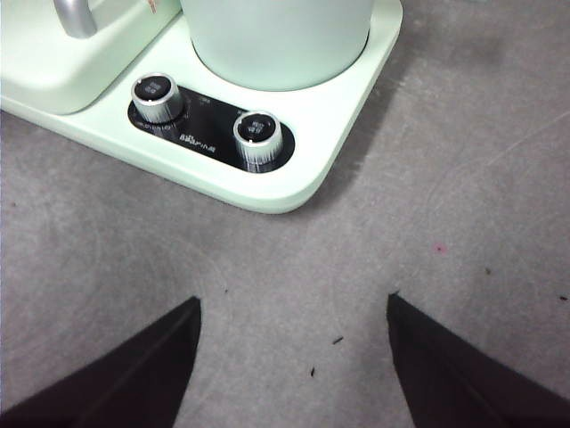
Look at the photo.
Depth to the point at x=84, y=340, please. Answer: About 11.2 inches.
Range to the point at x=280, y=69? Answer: 11.9 inches, roughly.
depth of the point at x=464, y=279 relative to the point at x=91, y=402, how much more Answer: 9.0 inches more distance.
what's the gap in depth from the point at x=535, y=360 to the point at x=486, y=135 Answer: About 3.6 inches.
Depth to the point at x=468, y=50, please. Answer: It's 16.4 inches away.
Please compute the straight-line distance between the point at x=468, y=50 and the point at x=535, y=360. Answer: The distance is about 12.0 inches.
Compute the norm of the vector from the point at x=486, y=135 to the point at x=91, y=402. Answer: 14.8 inches or so.
